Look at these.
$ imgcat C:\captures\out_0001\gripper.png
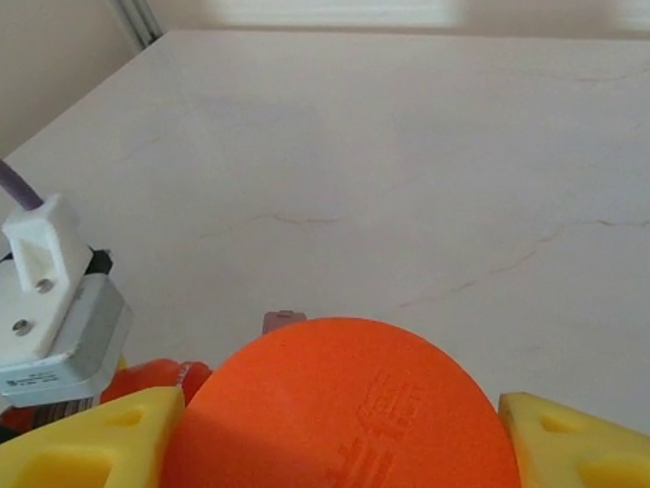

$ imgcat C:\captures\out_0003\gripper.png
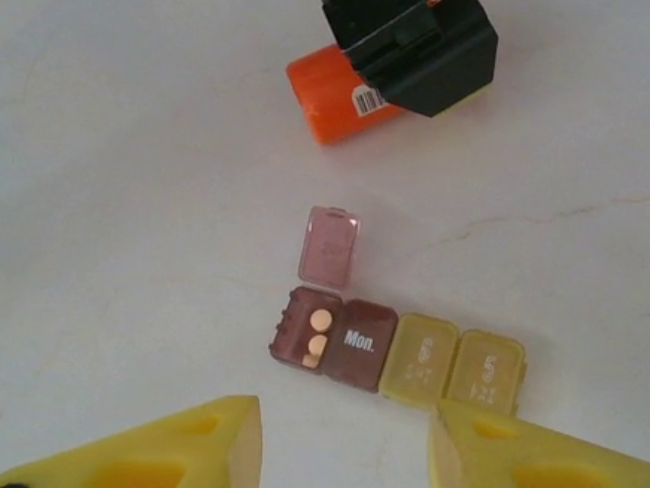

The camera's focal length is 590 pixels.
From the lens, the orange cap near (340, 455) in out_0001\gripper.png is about 0.08 metres away.
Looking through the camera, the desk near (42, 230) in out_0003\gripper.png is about 0.38 metres away.
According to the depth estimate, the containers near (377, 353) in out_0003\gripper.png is 0.27 metres from the camera.
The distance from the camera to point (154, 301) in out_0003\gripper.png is 0.34 metres.
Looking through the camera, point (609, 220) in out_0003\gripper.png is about 0.29 metres away.
